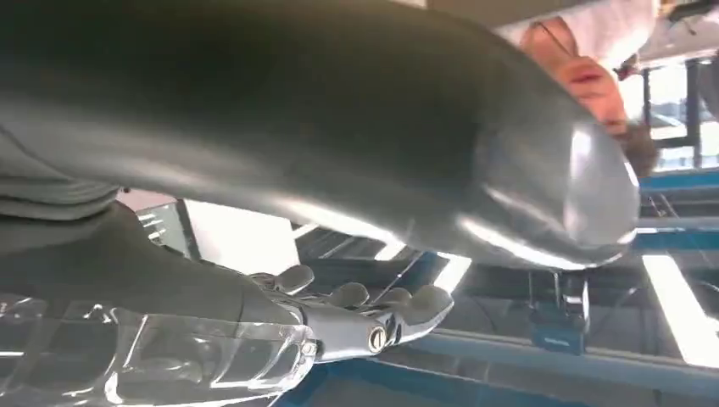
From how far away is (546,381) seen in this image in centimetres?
222.0

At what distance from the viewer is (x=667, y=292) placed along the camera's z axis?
2.51 m

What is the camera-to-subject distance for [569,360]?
6.879 ft

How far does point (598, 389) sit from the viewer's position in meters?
2.10

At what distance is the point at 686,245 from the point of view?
2.95m

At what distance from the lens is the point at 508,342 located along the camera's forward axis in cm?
233.5

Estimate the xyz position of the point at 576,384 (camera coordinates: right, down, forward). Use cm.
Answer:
(127.9, 105.8, 215.0)

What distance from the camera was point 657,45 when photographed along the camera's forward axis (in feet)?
7.23

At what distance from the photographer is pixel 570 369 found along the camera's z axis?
209.3 cm

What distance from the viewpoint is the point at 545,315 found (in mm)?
1991
